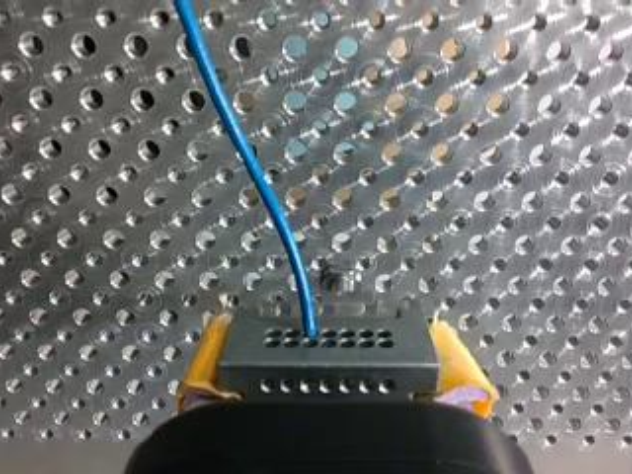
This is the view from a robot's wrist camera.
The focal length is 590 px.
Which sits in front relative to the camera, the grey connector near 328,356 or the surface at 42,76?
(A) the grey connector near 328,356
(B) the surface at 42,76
A
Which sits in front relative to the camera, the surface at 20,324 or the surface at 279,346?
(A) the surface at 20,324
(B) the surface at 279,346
B
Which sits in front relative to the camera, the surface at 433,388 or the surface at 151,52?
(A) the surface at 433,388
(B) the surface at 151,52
A
